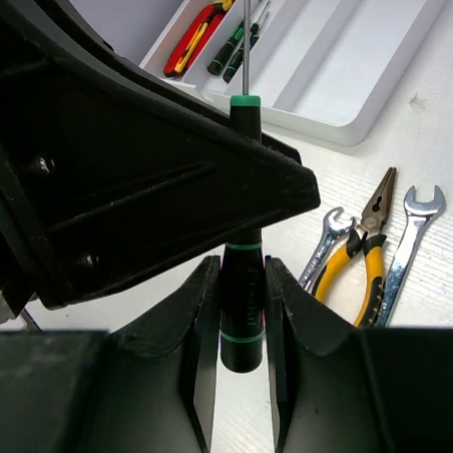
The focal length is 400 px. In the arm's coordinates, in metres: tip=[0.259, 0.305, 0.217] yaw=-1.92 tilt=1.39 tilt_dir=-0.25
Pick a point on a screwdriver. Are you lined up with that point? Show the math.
Screwdriver: at (242, 278)
Spot straight below the gripper: (242, 266)
Offset right in the picture ~ 0.005 m
Offset up in the picture ~ -0.009 m
Picture right, in the arm's axes = (cos(yaw), sin(yaw)) = (cos(-1.92), sin(-1.92)) = (-0.342, -0.940)
Picture up, in the arm's axes = (-sin(yaw), cos(yaw)) = (0.940, -0.342)
Move = offset right * picture right + offset up * picture up = 0.005 * (-0.342, -0.940) + (-0.009) * (0.940, -0.342) = (-0.010, -0.002) m
Target = tip + move = (0.259, 0.305) + (-0.010, -0.002) = (0.249, 0.303) m
Length of the move = sqrt((-0.010)**2 + (-0.002)**2) = 0.010 m
Lined up (within 0.02 m)? 0.010 < 0.02, so yes
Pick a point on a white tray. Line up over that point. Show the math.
White tray: at (344, 32)
Spot straight below the gripper: (242, 266)
Offset right in the picture ~ 0.024 m
Offset up in the picture ~ 0.361 m
Picture right, in the arm's axes = (cos(yaw), sin(yaw)) = (cos(-1.92), sin(-1.92)) = (-0.342, -0.940)
Picture up, in the arm's axes = (-sin(yaw), cos(yaw)) = (0.940, -0.342)
Move = offset right * picture right + offset up * picture up = 0.024 * (-0.342, -0.940) + 0.361 * (0.940, -0.342) = (0.331, -0.146) m
Target = tip + move = (0.259, 0.305) + (0.331, -0.146) = (0.590, 0.159) m
Length of the move = sqrt(0.331**2 + (-0.146)**2) = 0.362 m
Lined up before the move (within 0.02 m)? 0.362 >= 0.02, so no
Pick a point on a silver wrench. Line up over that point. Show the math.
Silver wrench: at (420, 212)
Spot straight below the gripper: (242, 266)
Offset right in the picture ~ 0.057 m
Offset up in the picture ~ 0.109 m
Picture right, in the arm's axes = (cos(yaw), sin(yaw)) = (cos(-1.92), sin(-1.92)) = (-0.342, -0.940)
Picture up, in the arm's axes = (-sin(yaw), cos(yaw)) = (0.940, -0.342)
Move = offset right * picture right + offset up * picture up = 0.057 * (-0.342, -0.940) + 0.109 * (0.940, -0.342) = (0.083, -0.091) m
Target = tip + move = (0.259, 0.305) + (0.083, -0.091) = (0.342, 0.214) m
Length of the move = sqrt(0.083**2 + (-0.091)**2) = 0.123 m
Lined up before the move (within 0.02 m)? 0.123 >= 0.02, so no
